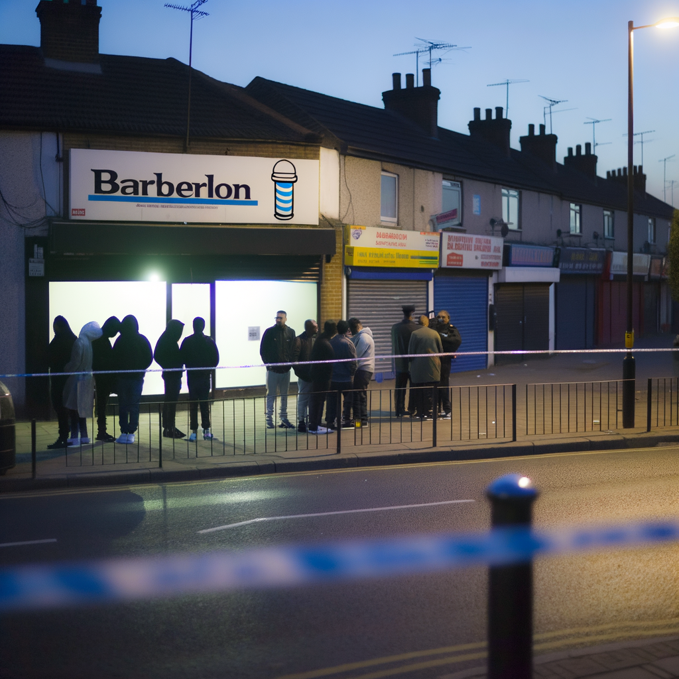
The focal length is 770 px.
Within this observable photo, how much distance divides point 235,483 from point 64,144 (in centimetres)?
849

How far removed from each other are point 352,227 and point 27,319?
291 inches

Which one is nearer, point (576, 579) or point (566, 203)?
point (576, 579)

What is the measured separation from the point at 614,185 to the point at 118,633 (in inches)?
1567

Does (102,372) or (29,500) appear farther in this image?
(102,372)

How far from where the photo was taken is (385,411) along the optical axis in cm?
1449

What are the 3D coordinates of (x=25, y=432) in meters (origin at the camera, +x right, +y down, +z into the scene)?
(-4.77, 1.41, 11.70)

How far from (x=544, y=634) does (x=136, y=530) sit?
143 inches

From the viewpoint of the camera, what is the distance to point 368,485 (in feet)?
27.9

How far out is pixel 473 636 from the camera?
14.3 ft

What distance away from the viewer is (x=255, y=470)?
30.9 ft

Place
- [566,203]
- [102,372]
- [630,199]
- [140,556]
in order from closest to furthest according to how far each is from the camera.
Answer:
[140,556]
[102,372]
[630,199]
[566,203]

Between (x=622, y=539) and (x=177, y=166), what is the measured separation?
13908mm

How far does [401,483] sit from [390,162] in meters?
12.2

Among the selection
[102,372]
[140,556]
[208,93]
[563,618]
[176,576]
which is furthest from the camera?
[208,93]

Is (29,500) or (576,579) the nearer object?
(576,579)

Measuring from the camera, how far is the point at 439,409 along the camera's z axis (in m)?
13.9

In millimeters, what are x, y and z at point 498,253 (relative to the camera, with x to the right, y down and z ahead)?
(4788, -2578, 23125)

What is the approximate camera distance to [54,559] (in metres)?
5.74

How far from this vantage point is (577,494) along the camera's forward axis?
784 cm

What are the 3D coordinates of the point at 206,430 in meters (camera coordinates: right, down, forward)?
(-1.95, 1.33, 11.30)

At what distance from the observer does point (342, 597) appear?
4980 millimetres

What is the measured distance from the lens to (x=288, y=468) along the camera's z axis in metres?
9.56
